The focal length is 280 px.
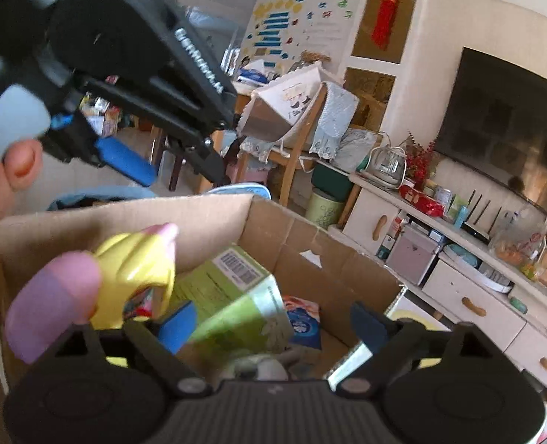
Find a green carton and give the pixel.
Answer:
(235,295)

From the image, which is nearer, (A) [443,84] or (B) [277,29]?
(A) [443,84]

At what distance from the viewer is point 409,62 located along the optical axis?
1228 millimetres

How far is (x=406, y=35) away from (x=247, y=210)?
5.335 feet

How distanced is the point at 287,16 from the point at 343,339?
2456 mm

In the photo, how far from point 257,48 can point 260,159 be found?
4.552 ft

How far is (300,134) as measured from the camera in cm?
133.0

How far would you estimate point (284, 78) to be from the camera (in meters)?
1.191

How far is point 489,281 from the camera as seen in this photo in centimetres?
83.3

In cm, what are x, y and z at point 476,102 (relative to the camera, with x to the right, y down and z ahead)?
(96.9, -59.6, 97.1)

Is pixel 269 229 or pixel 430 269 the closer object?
pixel 269 229

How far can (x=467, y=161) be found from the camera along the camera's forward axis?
1056 millimetres

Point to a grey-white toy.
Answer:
[261, 367]

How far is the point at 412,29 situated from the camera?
117.1 cm

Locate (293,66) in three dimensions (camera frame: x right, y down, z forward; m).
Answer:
(0.132, -1.068, 1.682)

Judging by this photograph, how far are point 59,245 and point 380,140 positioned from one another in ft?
4.951

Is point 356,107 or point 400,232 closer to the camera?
point 400,232

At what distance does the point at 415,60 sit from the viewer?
3.963ft

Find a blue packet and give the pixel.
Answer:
[304, 320]

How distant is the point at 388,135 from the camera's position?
1389 mm
